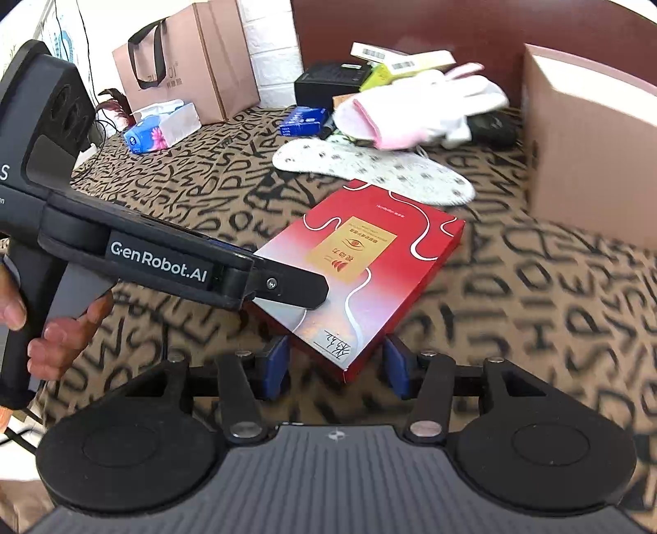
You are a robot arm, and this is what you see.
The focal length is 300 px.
Which one is farther, camera-wise: the spot at [270, 13] or the spot at [451, 311]?
Answer: Looks like the spot at [270, 13].
Depth of the spot at [359, 203] minus depth of the spot at [368, 284] in meters?
Answer: It's 0.044 metres farther away.
I need the actual distance from the spot at [90, 368] to the spot at [368, 284], not the on-screen one. Answer in meters.
Answer: approx 0.221 metres
How far off is the spot at [90, 368] from whoever took this picture in meters?
Answer: The spot at [90, 368] sits about 0.172 metres away.
Which one's nearer, the spot at [114, 327] or the spot at [136, 192]?
Answer: The spot at [114, 327] is nearer.
